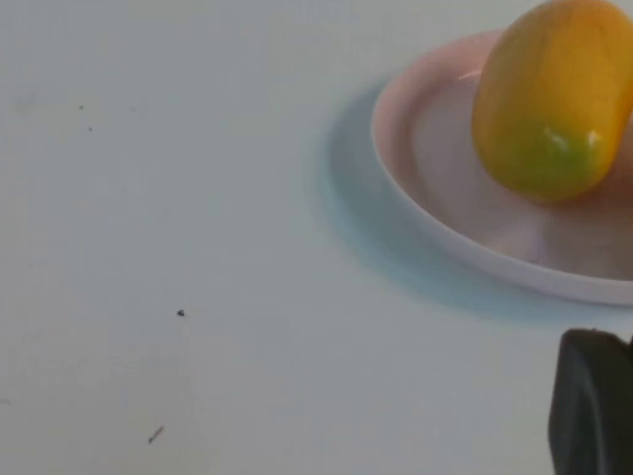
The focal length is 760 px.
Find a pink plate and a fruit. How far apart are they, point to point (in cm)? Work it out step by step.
Pink plate: pixel (580, 250), depth ≈ 30.6 cm
Fruit: pixel (564, 71), depth ≈ 29.0 cm
Offset across the image ≈ 6.9 cm
Depth offset = 30.6 - 29.0 = 1.6 cm
Total distance = √(offset across the image² + depth offset²) = √(6.9² + 1.6²) = 7.1 cm
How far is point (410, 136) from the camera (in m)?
0.361
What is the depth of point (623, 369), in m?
0.096
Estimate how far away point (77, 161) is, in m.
0.356
